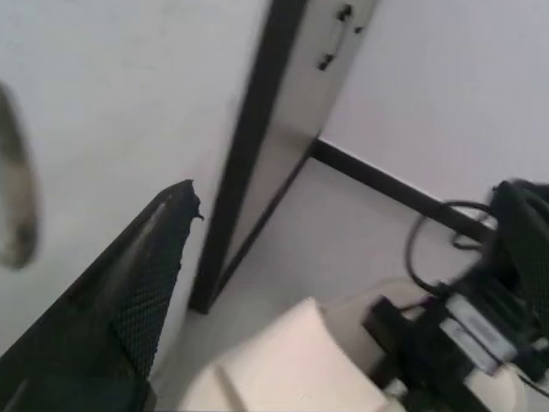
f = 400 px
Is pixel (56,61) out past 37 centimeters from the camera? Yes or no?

No

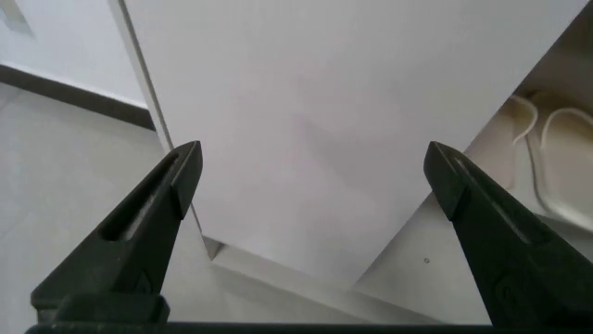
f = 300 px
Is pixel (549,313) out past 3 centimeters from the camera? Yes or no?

Yes

